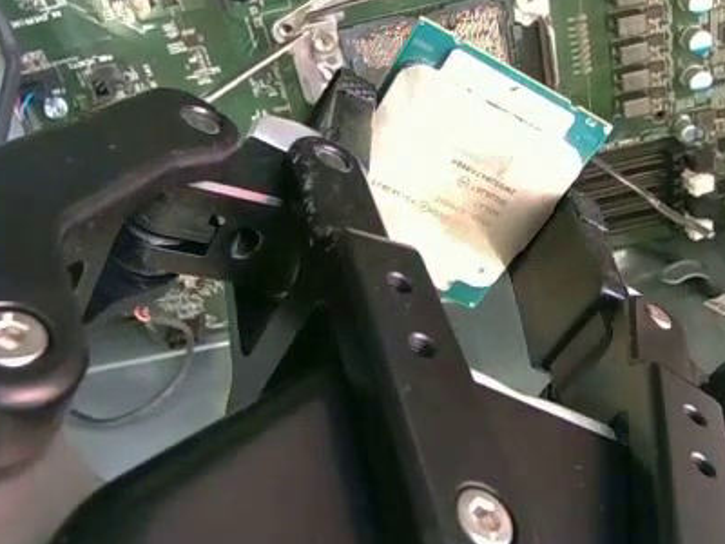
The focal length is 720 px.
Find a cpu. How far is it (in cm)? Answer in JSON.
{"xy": [475, 176], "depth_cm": 14.8}
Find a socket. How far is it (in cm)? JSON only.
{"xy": [481, 26], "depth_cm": 24.7}
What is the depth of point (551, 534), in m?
0.075
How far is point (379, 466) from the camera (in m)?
0.069
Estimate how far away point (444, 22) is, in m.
0.246
